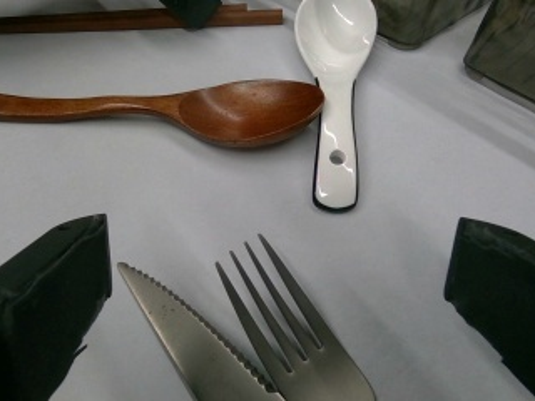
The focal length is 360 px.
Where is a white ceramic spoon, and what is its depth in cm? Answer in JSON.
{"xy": [335, 22], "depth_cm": 19.3}
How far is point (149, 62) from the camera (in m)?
0.208
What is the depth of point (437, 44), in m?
0.196
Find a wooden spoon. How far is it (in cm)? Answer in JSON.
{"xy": [246, 112], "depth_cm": 15.8}
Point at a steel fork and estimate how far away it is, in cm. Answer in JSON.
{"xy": [315, 373], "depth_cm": 10.7}
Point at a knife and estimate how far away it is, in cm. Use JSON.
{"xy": [219, 378], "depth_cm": 10.8}
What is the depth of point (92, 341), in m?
0.120
